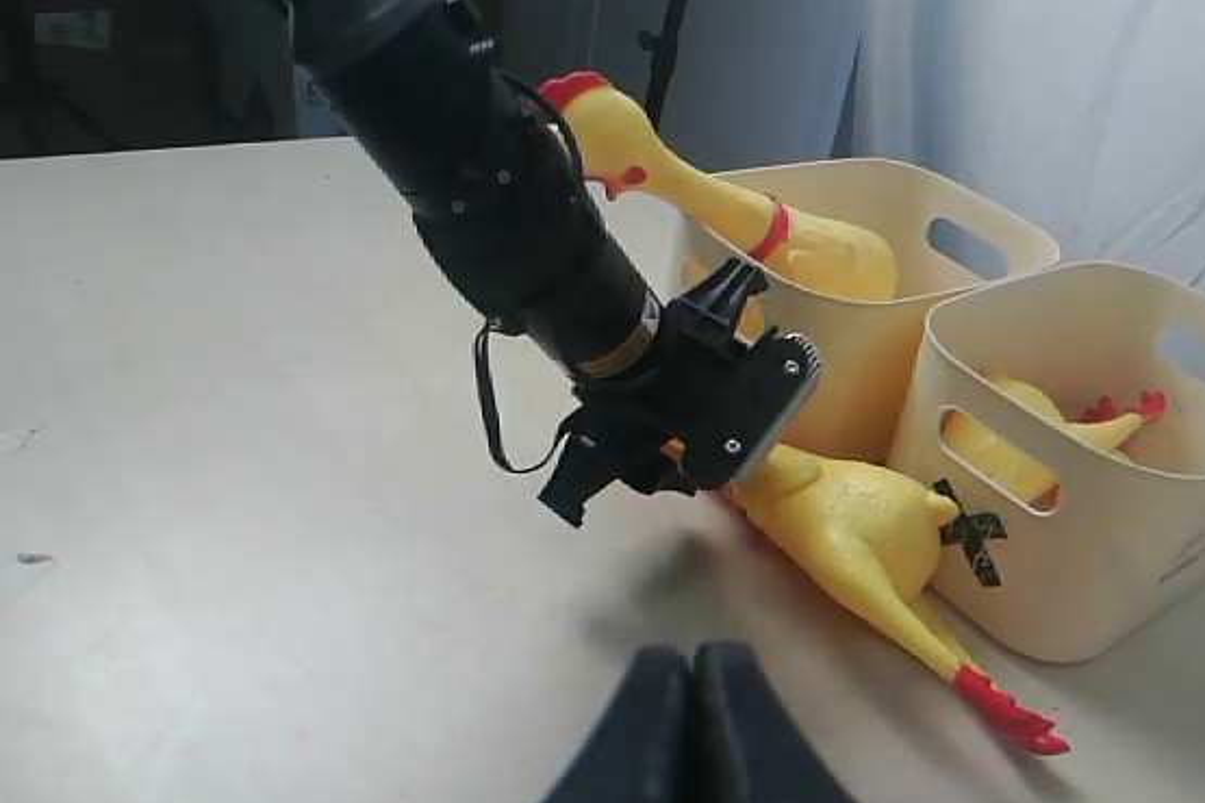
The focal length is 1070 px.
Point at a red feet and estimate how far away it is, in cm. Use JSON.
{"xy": [1030, 730], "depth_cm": 49.9}
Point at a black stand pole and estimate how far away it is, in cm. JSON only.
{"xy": [663, 46], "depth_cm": 122.6}
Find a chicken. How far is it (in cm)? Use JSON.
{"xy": [856, 524], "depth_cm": 54.5}
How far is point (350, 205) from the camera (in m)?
0.897
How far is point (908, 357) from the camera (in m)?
0.628
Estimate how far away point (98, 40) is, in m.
1.700
